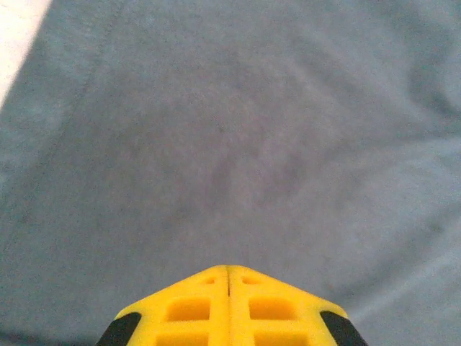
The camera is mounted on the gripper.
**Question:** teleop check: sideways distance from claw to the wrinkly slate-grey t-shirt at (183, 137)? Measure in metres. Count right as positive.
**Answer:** -0.021

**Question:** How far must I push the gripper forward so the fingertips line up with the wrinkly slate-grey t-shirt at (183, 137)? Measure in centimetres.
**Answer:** 5.8

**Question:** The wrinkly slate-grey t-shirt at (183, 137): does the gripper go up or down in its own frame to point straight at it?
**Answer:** up

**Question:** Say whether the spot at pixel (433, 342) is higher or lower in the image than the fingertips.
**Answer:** lower

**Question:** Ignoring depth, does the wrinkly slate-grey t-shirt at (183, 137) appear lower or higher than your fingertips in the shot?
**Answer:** higher

